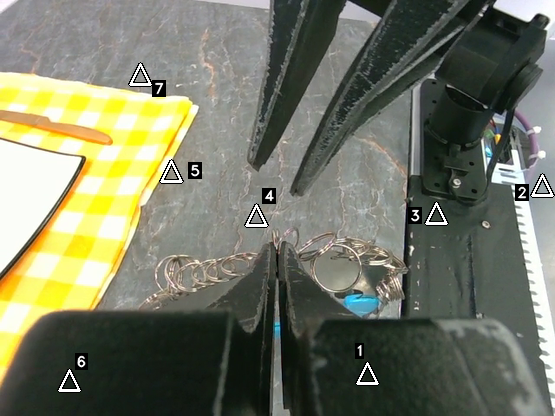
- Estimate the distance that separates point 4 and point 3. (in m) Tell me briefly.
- Best guess: 0.194m.
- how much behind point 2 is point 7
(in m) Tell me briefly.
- I'd say 0.109m.
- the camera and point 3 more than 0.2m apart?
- Yep
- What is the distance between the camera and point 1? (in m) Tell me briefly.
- Its depth is about 0.030m.
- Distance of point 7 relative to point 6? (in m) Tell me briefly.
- Just about 0.544m.
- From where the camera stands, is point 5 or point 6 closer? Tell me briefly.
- It looks like point 6 is nearer.
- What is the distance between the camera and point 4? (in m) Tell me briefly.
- Point 4 sits about 0.364m away.
